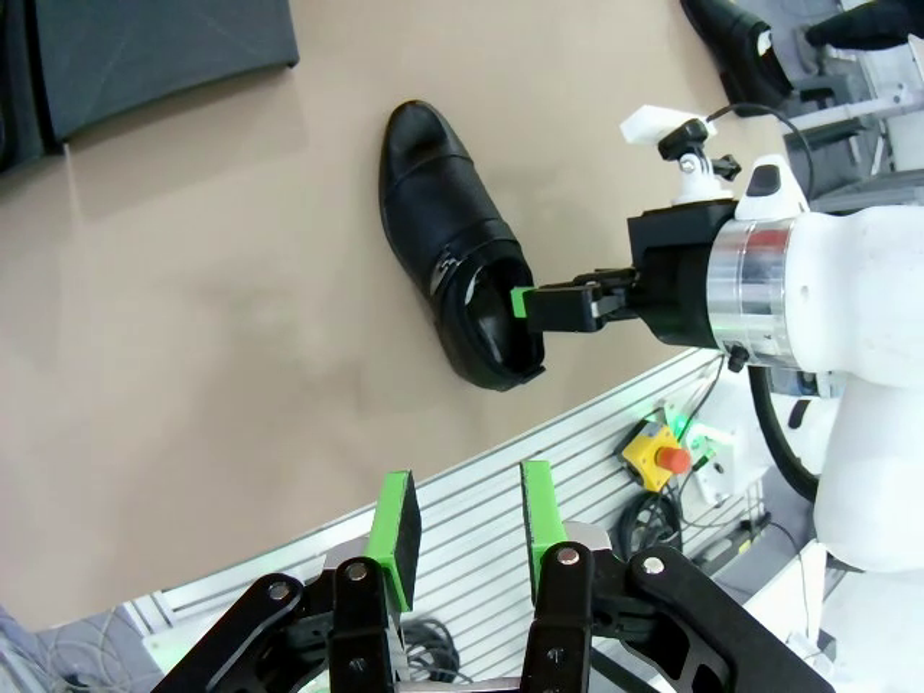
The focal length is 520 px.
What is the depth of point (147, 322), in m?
0.392
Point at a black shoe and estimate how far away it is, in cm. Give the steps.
Pixel: (451, 238)
Opposite edges: (407, 272), (504, 223)
Span in pixels = √((504 − 407)² + (272 − 223)²) = 109 px
True span ≈ 9.6 cm
Depth = focal length × true span ÷ span in pixels = 520 × 9.6 ÷ 109 = 45.8 cm
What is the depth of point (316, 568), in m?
0.602
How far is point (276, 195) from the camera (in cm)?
42.7
